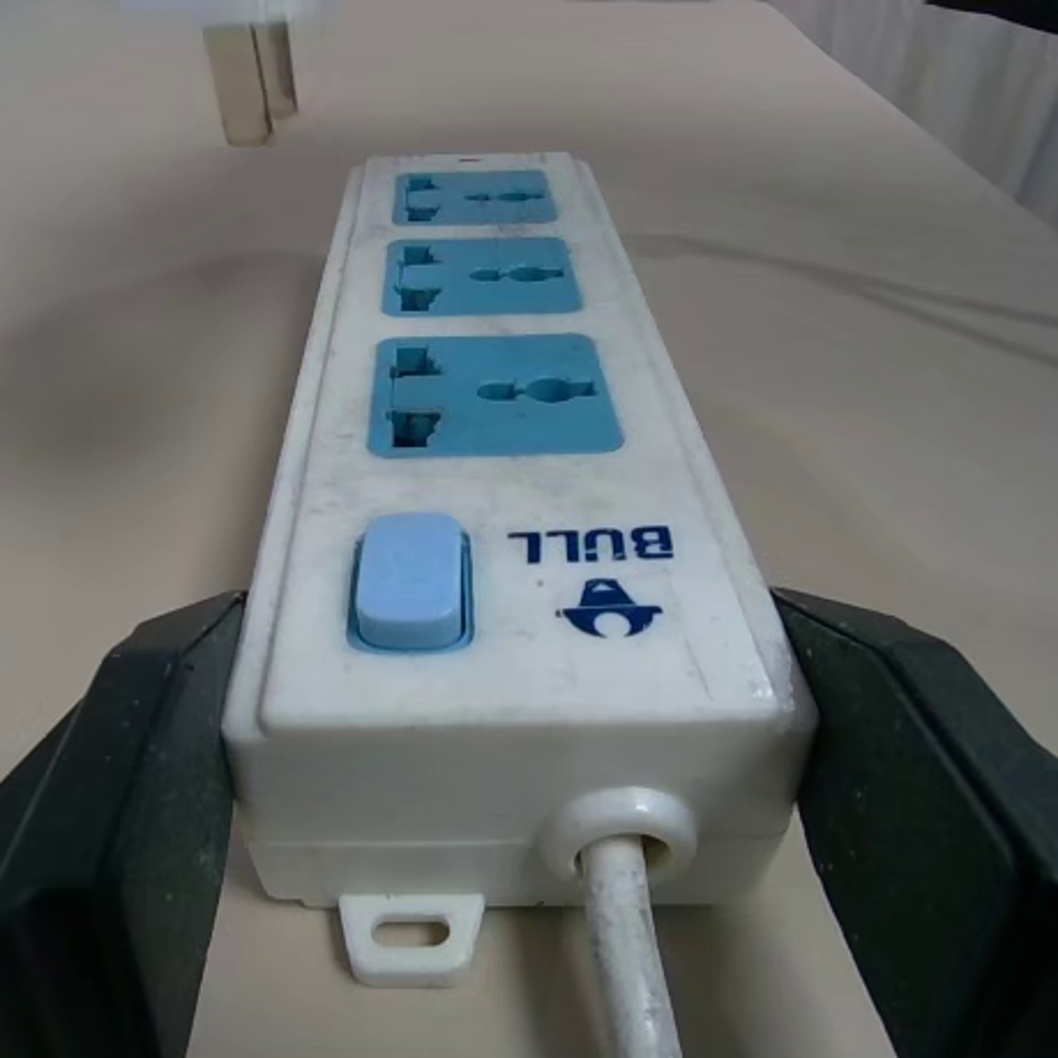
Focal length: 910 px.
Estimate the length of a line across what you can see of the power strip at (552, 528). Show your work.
Physical size ≈ 5.9 cm
Endpoints: (246, 619), (719, 479)
Size in pixels = √((719 - 246)² + (619 - 479)²) = 493 px
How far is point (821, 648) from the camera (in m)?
0.09
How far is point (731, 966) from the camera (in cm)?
9.9
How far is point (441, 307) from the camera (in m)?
0.15
